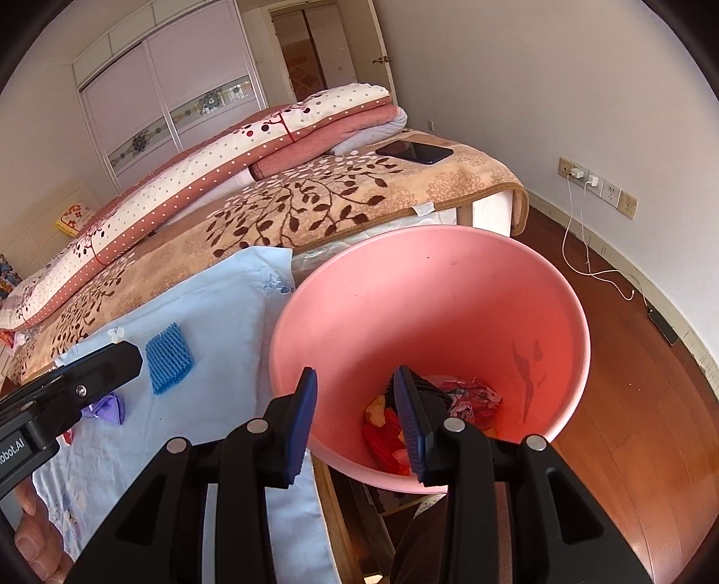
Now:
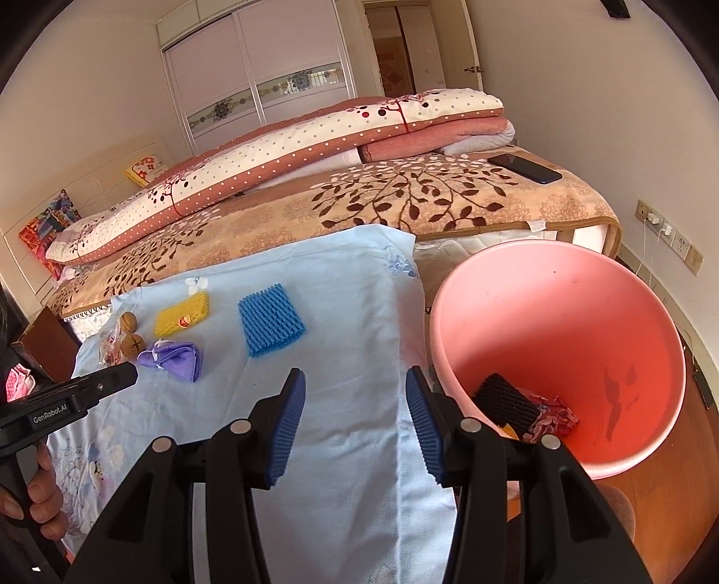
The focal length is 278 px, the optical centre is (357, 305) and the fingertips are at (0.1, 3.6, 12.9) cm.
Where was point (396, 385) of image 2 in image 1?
[255, 405]
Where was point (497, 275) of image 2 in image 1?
[360, 275]
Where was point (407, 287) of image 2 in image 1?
[280, 304]
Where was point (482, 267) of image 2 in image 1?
[339, 270]
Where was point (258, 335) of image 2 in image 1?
[158, 375]
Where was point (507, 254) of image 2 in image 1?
[367, 250]
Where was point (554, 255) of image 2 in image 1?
[424, 240]
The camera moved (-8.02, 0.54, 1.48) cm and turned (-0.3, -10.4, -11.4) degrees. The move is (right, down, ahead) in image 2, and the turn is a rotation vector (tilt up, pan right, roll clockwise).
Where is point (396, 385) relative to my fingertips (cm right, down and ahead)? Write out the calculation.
Same point in image 1: (255, 405)
Lens distortion: too large to triangulate
Depth ≈ 18.0 cm
Right of the camera ≈ 2.6 cm
Down from the camera ≈ 5.4 cm
From the fingertips = (right, down, depth) − fingertips = (2.6, 5.4, 18.0) − (0.1, 3.6, 12.9) = (2.5, 1.8, 5.1) cm
Between the fingers? no
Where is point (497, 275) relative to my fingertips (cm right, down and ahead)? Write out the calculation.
Same point in image 1: (360, 275)
Lens distortion: too large to triangulate
Depth ≈ 24.6 cm
Right of the camera ≈ 13.7 cm
Down from the camera ≈ -2.9 cm
From the fingertips = (right, down, depth) − fingertips = (13.7, -2.9, 24.6) − (0.1, 3.6, 12.9) = (13.6, -6.5, 11.7) cm
Between the fingers? no
